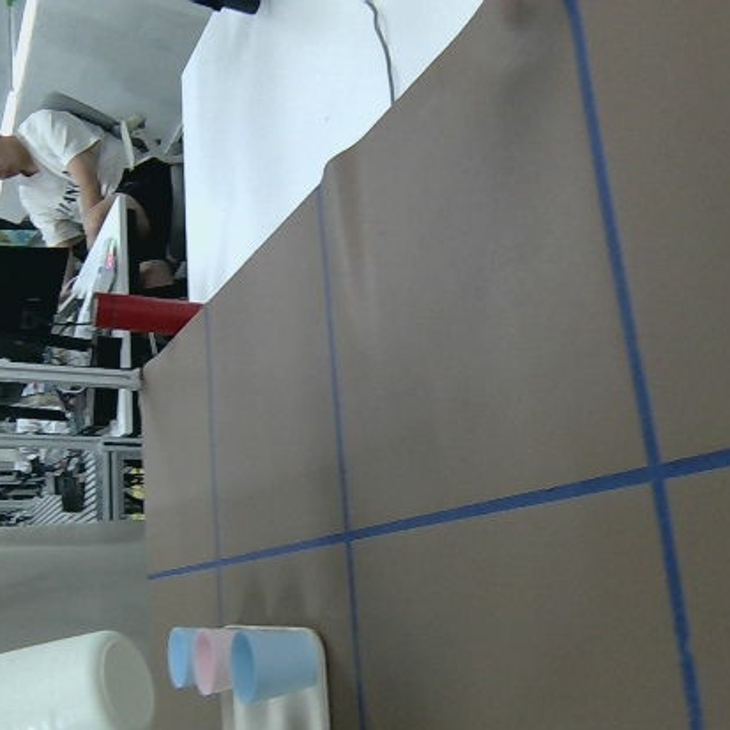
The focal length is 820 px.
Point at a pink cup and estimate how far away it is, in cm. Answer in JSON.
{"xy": [214, 640], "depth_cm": 94.9}
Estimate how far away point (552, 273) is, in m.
0.58
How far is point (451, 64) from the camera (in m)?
0.70
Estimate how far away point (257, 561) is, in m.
1.05
